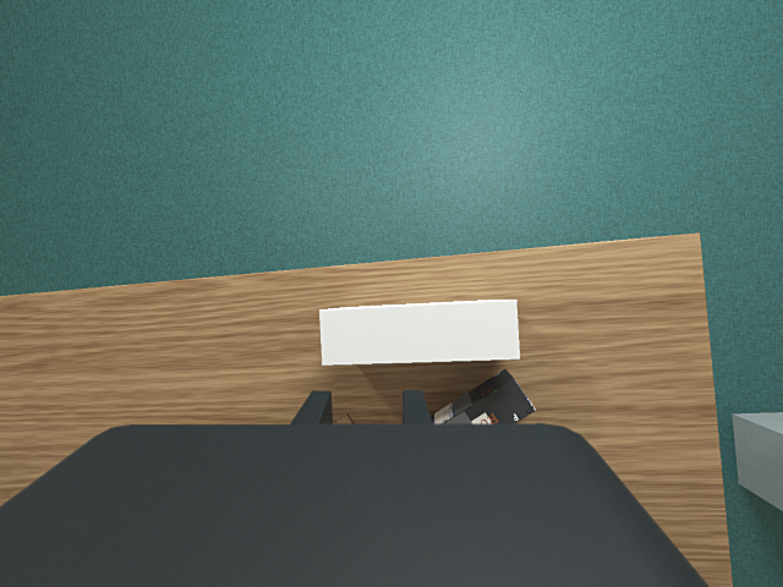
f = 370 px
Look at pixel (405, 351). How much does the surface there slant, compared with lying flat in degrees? 0
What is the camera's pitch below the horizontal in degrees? 82
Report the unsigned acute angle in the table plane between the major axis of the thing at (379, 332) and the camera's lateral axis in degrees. 3
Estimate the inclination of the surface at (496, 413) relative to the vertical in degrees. 90
